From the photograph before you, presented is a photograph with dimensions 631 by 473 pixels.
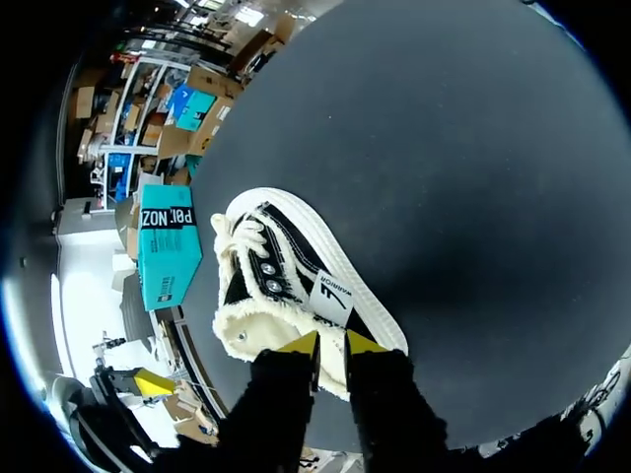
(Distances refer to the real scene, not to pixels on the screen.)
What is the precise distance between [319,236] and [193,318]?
1.792ft

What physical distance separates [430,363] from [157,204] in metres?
0.571

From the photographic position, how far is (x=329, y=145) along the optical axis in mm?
199

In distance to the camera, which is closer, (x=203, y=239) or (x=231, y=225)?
(x=231, y=225)

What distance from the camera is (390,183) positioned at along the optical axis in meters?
0.167

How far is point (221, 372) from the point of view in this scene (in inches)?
16.76

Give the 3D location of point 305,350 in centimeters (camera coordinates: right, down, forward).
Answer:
(-1.1, 4.4, 8.4)

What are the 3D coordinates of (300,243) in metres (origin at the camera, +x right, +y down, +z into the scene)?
(-0.025, -0.007, 0.182)

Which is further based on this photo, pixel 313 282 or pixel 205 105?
pixel 205 105

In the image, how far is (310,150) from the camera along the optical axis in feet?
0.703

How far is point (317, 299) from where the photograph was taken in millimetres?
143

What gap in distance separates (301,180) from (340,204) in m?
0.061

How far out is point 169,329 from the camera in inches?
37.42

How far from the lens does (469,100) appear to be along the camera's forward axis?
0.369ft

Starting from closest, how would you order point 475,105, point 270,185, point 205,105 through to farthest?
1. point 475,105
2. point 270,185
3. point 205,105

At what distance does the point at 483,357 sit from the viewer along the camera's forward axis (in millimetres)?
123

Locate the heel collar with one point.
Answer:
(330, 366)

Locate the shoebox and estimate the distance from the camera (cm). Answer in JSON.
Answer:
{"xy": [163, 247], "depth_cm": 32.9}

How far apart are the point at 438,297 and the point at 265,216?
168 mm
